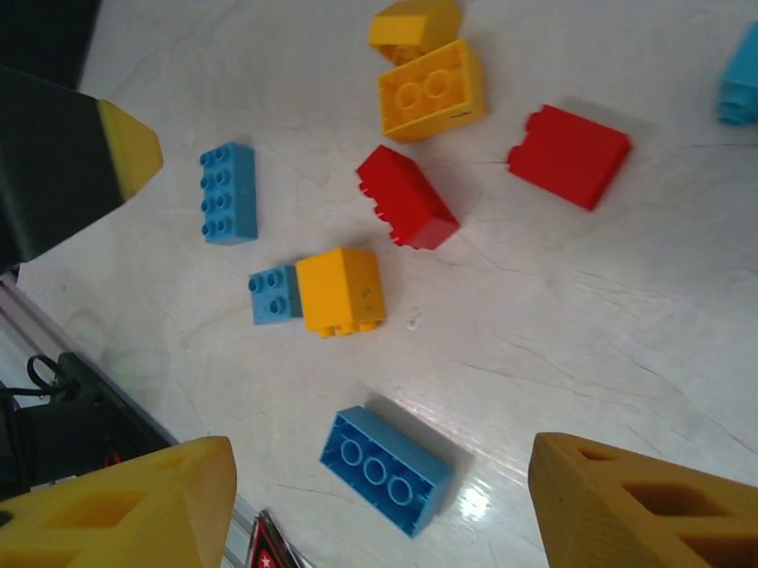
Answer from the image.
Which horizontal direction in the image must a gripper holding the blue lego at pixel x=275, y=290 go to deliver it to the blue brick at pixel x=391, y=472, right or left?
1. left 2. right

2.

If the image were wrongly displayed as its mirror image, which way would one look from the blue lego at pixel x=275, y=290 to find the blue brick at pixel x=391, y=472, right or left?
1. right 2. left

2.

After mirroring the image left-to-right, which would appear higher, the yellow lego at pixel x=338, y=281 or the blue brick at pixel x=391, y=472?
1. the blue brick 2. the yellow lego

2.

